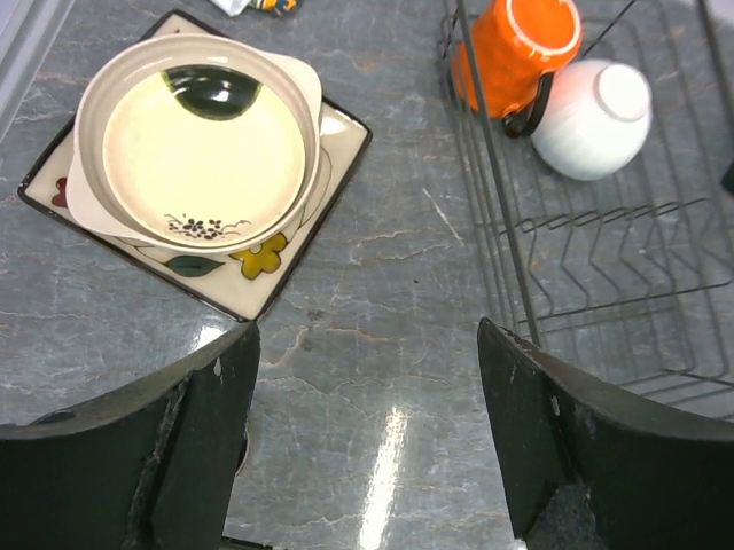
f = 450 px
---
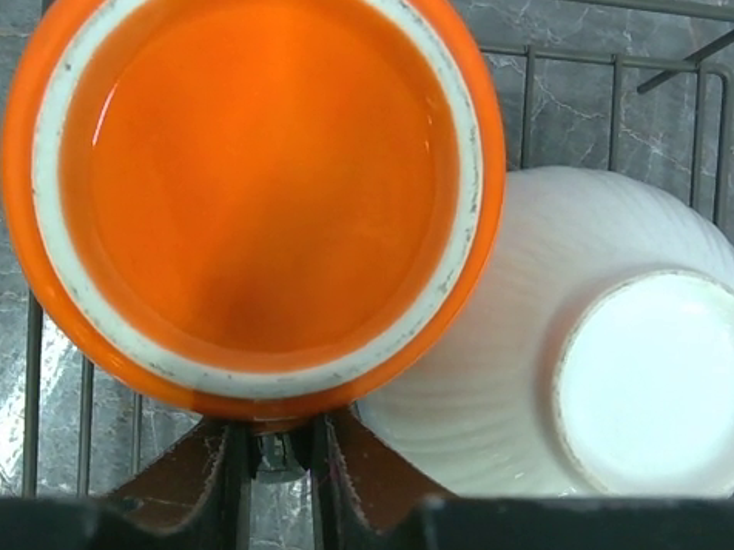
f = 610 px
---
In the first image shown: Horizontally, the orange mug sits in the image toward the right.
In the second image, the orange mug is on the left.
